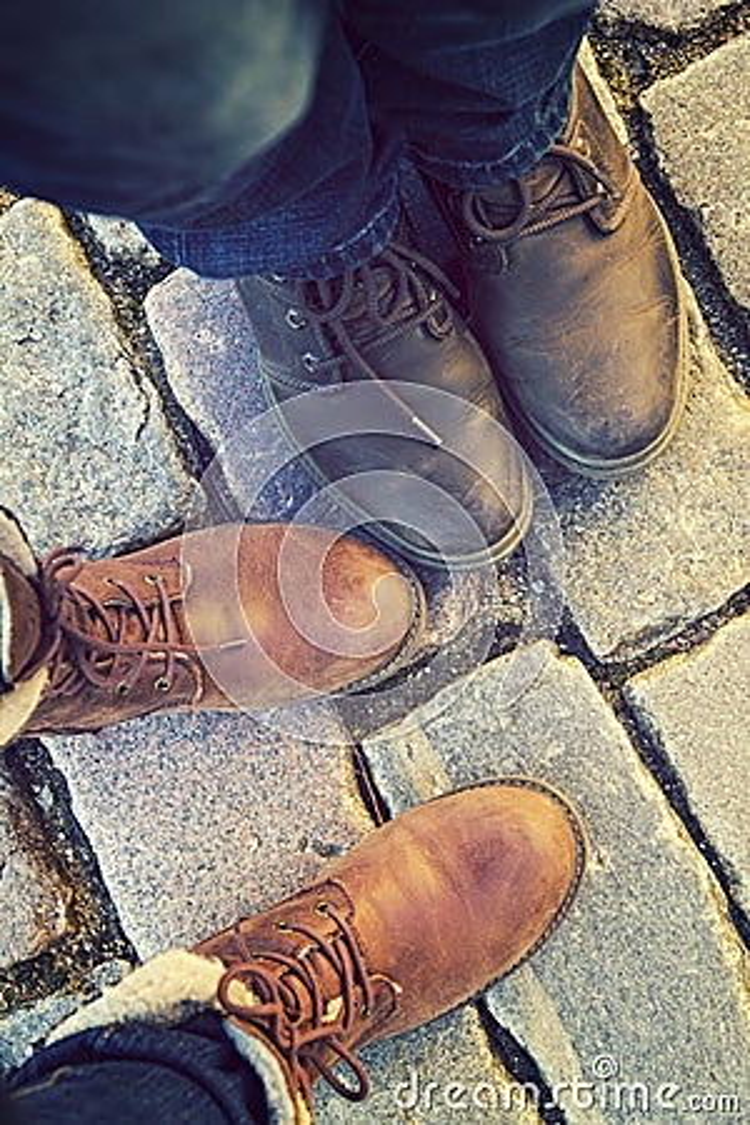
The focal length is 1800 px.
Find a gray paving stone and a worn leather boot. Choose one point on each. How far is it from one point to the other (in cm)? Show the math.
Gray paving stone: at (208, 816), depth ≈ 108.4 cm
Worn leather boot: at (576, 301), depth ≈ 100.6 cm
Difference across the image ≈ 36.7 cm
Depth difference = 108.4 - 100.6 = 7.8 cm
Total distance = √(difference across the image² + depth difference²) = √(36.7² + 7.8²) = 37.5 cm
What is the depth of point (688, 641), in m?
1.06
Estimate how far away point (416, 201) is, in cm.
106.5
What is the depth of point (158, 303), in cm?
111.1
